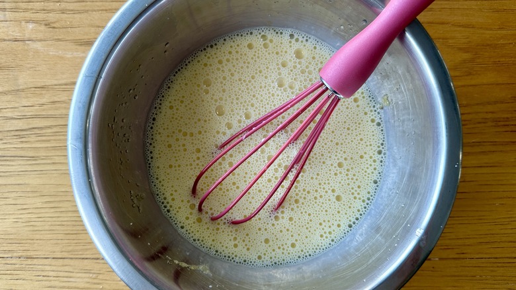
### The egg custard mixture — how wide is it in reality in centimeters? Digits only.
13.6

### How far from the whisk wire loop near 292,139 is the egg custard mixture near 236,104 in centimeters? Digits only.
5.1

### Depth reading at the egg custard mixture in centimeters? Digits only.
38.1

